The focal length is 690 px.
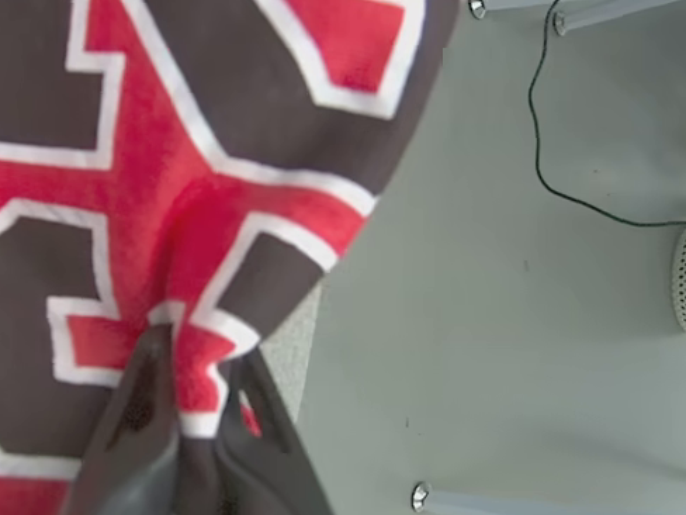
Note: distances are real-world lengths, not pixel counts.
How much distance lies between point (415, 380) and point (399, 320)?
88 millimetres

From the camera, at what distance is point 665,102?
1.450 meters

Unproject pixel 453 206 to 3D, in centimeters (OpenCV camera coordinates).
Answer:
(14.5, -6.9, 101.5)

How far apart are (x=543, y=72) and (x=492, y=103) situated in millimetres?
143

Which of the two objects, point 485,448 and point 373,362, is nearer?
point 373,362

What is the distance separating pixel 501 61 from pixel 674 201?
57.4 centimetres

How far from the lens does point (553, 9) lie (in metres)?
1.157

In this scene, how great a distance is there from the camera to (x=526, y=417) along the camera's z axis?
114.4cm

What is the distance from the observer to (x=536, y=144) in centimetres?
115.4

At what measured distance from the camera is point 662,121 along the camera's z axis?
4.716 feet

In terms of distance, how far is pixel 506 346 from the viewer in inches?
43.54

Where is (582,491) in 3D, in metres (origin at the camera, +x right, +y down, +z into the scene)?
(0.391, 0.395, 1.264)

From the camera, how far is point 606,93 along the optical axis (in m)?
1.298

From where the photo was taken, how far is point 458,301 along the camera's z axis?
1026 mm

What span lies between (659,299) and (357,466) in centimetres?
79.9

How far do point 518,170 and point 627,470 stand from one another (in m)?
0.619

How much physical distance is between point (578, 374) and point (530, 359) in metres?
0.142

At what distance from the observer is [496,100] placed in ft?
3.558

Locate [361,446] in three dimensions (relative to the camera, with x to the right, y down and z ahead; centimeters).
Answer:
(2.2, 24.1, 89.6)
